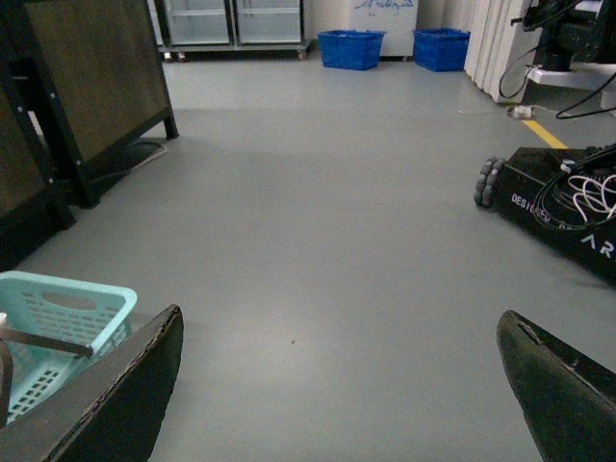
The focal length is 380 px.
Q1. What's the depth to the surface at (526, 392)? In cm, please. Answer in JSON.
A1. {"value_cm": 9}

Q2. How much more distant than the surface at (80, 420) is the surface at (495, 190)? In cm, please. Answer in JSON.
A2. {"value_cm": 106}

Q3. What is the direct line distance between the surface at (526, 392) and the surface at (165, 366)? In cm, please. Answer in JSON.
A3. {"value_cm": 8}

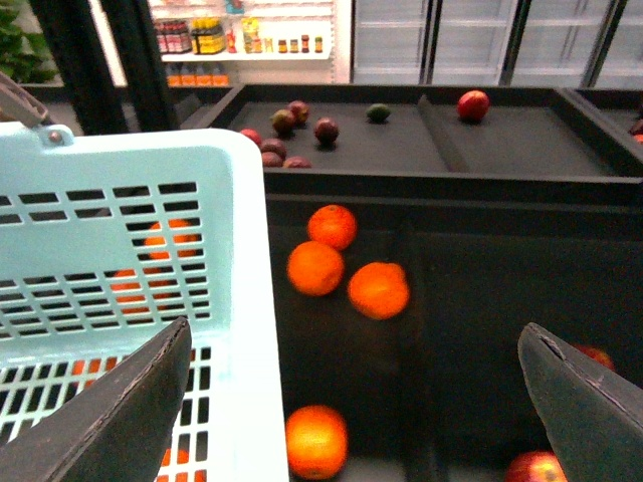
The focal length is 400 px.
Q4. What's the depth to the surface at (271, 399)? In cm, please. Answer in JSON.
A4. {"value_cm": 15}

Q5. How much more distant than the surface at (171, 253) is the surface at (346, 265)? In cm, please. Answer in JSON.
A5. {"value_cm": 44}

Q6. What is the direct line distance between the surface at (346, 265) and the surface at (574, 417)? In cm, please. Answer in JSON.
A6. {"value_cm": 67}

